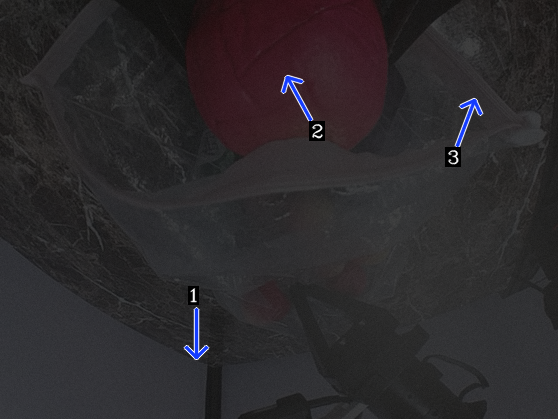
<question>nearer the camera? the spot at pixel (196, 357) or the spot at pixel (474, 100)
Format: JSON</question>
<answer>{"estimate": "spot at pixel (474, 100)"}</answer>
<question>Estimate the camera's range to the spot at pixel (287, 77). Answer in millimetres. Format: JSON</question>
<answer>{"estimate_mm": 62}</answer>
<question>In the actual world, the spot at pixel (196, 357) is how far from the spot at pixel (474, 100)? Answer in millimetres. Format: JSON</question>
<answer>{"estimate_mm": 693}</answer>
